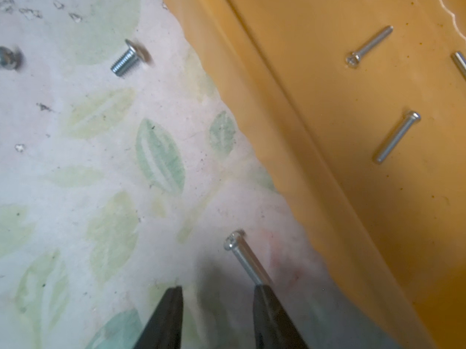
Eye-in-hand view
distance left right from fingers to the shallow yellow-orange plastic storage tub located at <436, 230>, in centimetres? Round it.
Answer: Right 12 cm
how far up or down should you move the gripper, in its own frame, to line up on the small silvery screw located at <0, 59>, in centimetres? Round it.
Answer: Up 7 cm
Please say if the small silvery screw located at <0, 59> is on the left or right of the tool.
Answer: Left
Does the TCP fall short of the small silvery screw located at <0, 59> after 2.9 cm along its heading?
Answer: Yes
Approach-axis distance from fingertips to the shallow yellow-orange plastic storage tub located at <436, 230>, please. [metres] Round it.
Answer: About 0.04 m
